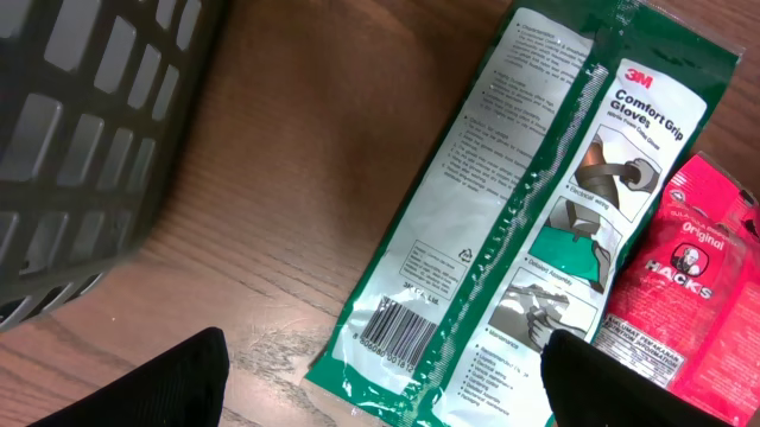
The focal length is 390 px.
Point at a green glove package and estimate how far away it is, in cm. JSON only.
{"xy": [534, 202], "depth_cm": 22.5}
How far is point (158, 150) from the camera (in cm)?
19.8
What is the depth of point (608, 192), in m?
0.222
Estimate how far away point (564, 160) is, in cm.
22.4
